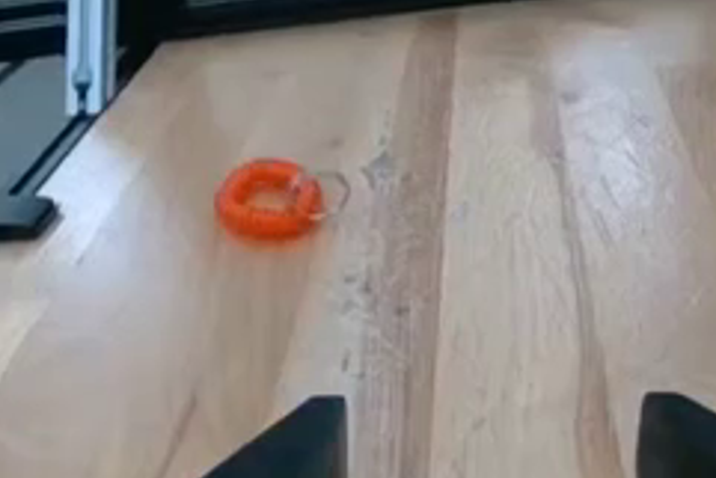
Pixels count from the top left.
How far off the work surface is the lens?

It's 167 millimetres up.

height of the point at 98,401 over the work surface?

It's 0 millimetres up.

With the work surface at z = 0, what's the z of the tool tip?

The tips are 94 millimetres up.

